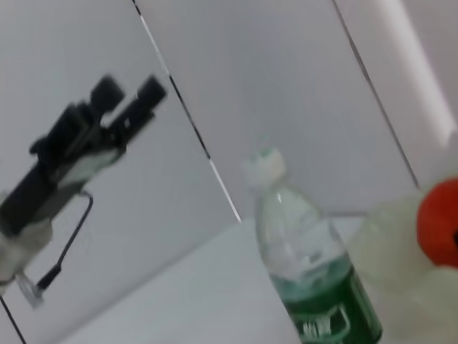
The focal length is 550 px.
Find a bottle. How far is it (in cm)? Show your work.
Pixel: (305, 259)
Opposite edges: (269, 271), (339, 237)
Size in pixels = sqrt((339 - 269)^2 + (271 - 237)^2) = 78 px
Actual size: about 5.7 cm
Distance = focal length * actual size / size in pixels = 550 * 5.7 / 78 = 40.2 cm
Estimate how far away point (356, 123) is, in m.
0.69
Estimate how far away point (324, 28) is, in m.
0.66
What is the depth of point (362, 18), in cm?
61.0
